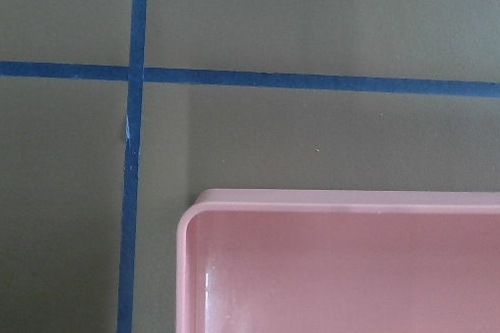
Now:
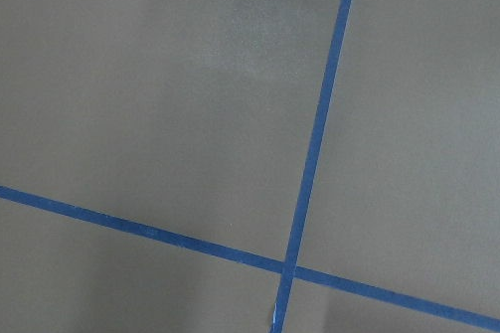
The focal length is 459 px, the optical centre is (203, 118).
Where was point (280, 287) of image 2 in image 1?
[130, 96]
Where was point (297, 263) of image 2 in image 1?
[145, 65]
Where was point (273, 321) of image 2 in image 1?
[128, 136]
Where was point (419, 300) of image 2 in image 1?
[296, 75]
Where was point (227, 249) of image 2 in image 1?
[56, 65]
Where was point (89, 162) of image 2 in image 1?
out of view
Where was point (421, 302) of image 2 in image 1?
[299, 77]
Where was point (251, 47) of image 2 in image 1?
out of view
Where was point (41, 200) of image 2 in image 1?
out of view
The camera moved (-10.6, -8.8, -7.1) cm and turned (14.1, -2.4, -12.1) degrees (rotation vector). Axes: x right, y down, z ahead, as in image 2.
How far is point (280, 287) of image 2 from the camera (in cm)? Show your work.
In image 1: (130, 96)
Lens distortion: small
Without the rotation = (130, 96) rotated by (-14.1, 2.4, 12.1) degrees = (143, 196)
Parallax in x = 143 - 280 = -137 px
Pixels from centre = 143 - 203 = -60 px
Depth = (focal length * move right - pixels from centre * move ahead) / parallax = (459 * (-10.6) - (-60) * (-7.1)) / (-137) = (-4865.4 - 426) / (-137) = -5291.4 / (-137) = 38.6 cm
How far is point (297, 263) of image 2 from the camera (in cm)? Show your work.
In image 1: (145, 65)
Lens distortion: small
Without the rotation = (145, 65) rotated by (-14.1, 2.4, 12.1) degrees = (165, 169)
Parallax in x = 165 - 297 = -132 px
Pixels from centre = 165 - 203 = -38 px
Depth = (focal length * move right - pixels from centre * move ahead) / parallax = (459 * (-10.6) - (-38) * (-7.1)) / (-132) = (-4865.4 - 269.8) / (-132) = -5135.2 / (-132) = 38.9 cm
